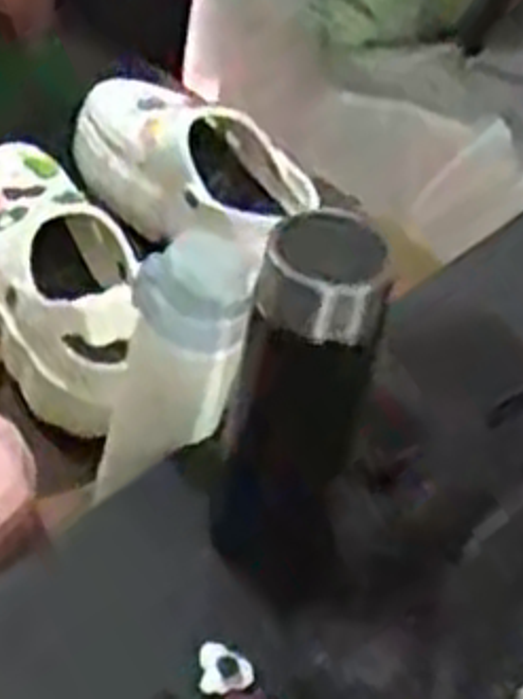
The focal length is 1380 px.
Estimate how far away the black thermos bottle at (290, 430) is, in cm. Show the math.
Opposite edges: (341, 209), (255, 585)
Physical size ~ 19.5 cm
Size in the image = sqrt((341 - 255)**2 + (585 - 209)**2) = 386 px
Depth = focal length * physical size / size in the image = 1380 * 19.5 / 386 = 69.7 cm
